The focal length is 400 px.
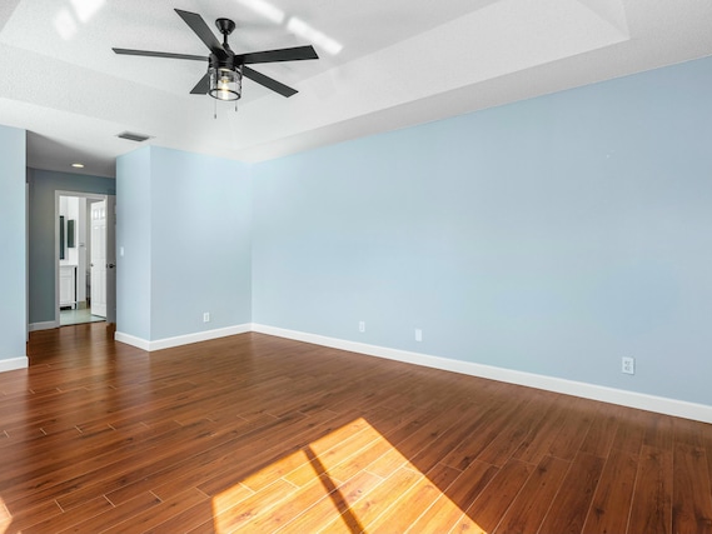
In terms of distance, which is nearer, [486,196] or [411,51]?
[411,51]

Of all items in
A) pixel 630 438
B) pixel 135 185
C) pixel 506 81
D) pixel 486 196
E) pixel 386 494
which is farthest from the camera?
pixel 135 185

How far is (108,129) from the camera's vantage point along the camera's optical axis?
14.5 ft

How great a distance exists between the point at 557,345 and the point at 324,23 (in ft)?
10.9

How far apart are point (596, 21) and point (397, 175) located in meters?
2.34

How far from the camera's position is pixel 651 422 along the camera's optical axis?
2.95 m

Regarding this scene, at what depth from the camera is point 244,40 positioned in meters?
3.23

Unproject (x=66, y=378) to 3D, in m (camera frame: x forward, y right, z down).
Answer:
(3.98, -2.91, 1.12)

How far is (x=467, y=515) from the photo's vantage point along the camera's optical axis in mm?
1898

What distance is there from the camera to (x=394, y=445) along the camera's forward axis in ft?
8.57

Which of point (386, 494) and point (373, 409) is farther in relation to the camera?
point (373, 409)

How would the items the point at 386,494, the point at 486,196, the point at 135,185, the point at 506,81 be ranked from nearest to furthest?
the point at 386,494 < the point at 506,81 < the point at 486,196 < the point at 135,185

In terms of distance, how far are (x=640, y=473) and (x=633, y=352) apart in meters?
1.22

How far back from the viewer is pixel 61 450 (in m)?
2.52

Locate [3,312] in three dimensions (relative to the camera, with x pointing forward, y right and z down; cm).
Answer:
(424, -378, 48)

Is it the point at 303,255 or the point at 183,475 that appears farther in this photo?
the point at 303,255

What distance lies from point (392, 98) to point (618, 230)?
2284mm

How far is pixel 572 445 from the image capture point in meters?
2.60

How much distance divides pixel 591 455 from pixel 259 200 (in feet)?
17.0

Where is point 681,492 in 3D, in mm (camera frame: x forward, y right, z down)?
(2104, 1736, 1201)

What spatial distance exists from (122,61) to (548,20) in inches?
137

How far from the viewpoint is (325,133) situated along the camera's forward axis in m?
4.61

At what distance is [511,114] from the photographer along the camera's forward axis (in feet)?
12.4
